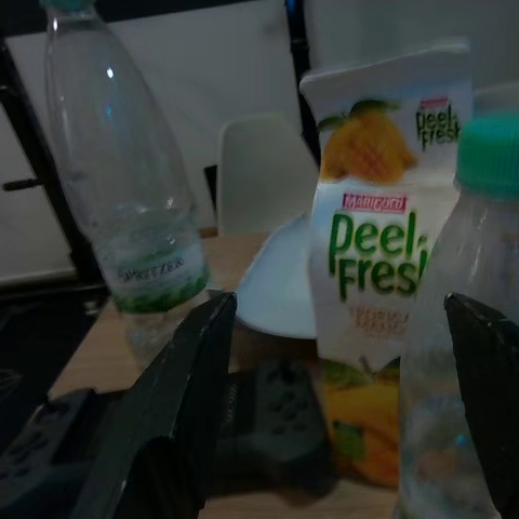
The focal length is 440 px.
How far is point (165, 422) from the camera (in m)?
0.066
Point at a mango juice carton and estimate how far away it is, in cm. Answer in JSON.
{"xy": [393, 116], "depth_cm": 18.0}
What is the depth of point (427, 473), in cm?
14.5
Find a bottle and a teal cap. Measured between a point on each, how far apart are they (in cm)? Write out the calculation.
Bottle: pixel (143, 240), depth ≈ 30.1 cm
Teal cap: pixel (515, 156), depth ≈ 9.8 cm
Offset in the image plane ≈ 16.4 cm
Depth offset = 30.1 - 9.8 = 20.3 cm
Distance = sqrt(offset in the image plane^2 + depth offset^2) = sqrt(16.4^2 + 20.3^2) = 26.1 cm
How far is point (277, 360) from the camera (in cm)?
31.8
